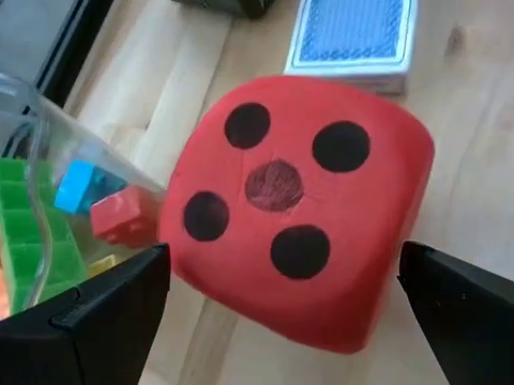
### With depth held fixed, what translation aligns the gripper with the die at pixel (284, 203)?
0.2 cm left; 1.8 cm up

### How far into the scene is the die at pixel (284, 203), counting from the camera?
10.3 cm

